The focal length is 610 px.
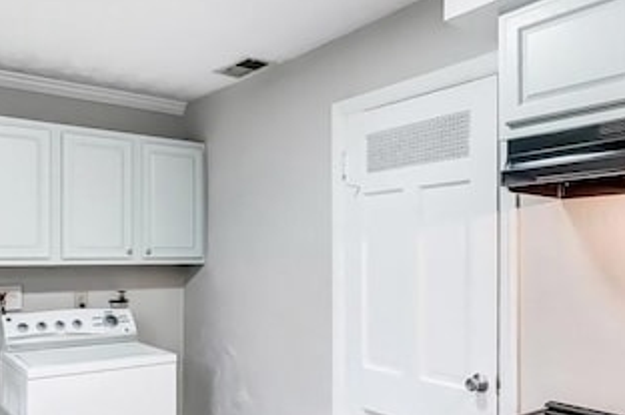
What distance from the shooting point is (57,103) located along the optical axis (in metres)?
3.57

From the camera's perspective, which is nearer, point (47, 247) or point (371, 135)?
point (371, 135)

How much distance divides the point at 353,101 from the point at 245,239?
1.09m

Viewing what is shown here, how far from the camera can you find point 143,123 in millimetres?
3892

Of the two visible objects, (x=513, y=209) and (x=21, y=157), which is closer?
(x=513, y=209)

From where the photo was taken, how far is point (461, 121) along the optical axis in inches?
90.4

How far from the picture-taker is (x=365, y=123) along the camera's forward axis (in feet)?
8.82

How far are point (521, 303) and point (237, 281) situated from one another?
5.94ft

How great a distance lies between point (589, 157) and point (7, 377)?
2.63m

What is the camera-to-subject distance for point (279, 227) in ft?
10.3

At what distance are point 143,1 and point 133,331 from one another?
1819 mm

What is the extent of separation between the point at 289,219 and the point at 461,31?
1256 millimetres

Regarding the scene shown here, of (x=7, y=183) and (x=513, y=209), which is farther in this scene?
(x=7, y=183)

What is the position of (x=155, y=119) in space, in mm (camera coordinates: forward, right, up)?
(3950, -1031, 563)

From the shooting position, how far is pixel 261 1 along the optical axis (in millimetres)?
2425

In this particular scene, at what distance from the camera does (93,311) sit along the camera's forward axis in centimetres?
328

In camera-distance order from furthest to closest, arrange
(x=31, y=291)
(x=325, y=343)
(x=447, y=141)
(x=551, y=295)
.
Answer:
(x=31, y=291) → (x=325, y=343) → (x=447, y=141) → (x=551, y=295)

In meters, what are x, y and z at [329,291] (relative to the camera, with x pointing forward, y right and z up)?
(2.80, 0.07, -0.40)

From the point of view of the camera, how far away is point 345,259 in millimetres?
2724

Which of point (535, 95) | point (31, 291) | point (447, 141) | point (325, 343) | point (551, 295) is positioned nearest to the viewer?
point (535, 95)

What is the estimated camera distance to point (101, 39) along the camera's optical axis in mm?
2803

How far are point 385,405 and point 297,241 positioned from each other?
3.04 feet

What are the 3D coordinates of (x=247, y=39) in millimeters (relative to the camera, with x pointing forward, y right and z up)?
(2822, -304, 760)
